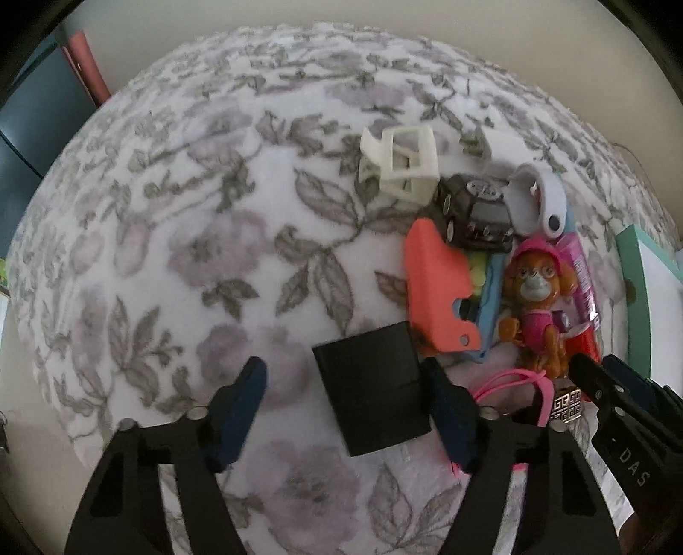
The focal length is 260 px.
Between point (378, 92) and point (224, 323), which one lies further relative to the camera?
point (378, 92)

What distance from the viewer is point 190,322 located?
13.4 cm

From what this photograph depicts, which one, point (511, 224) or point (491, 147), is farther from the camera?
point (491, 147)

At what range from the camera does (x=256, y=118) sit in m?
0.182

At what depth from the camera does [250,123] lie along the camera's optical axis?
18.0 centimetres

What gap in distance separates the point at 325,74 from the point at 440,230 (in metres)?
0.229

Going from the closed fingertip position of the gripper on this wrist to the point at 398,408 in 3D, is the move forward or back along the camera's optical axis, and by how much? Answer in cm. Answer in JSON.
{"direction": "back", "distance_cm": 3.0}

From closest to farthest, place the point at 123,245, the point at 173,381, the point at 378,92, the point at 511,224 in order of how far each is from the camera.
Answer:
the point at 511,224
the point at 173,381
the point at 123,245
the point at 378,92

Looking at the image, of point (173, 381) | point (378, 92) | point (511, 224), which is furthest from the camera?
point (378, 92)

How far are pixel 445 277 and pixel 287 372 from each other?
0.091 m

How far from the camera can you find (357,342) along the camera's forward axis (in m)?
0.105

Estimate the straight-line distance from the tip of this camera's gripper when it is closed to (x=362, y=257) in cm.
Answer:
5.8

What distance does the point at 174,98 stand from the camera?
21.7 centimetres

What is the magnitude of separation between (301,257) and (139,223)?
141mm

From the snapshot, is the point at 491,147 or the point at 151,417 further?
the point at 491,147

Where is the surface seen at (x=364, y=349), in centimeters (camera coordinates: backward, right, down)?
(-10.5, 1.0, 2.3)

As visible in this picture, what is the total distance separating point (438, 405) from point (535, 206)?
150 mm

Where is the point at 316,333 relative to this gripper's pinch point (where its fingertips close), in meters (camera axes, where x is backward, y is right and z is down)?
(-0.002, -0.012, -0.015)

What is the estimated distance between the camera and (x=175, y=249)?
0.486 ft

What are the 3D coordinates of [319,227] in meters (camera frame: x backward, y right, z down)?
(-0.150, -0.012, -0.039)

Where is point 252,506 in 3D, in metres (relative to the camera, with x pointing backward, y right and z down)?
(-0.104, -0.048, 0.117)

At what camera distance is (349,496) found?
0.107 m

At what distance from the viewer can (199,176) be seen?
166 millimetres

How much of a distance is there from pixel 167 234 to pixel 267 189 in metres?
0.078

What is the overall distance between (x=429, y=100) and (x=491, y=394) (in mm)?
245

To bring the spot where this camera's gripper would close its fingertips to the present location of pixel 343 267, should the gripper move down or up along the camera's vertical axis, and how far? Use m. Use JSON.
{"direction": "up", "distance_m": 0.049}

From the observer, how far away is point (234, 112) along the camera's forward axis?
0.185 meters
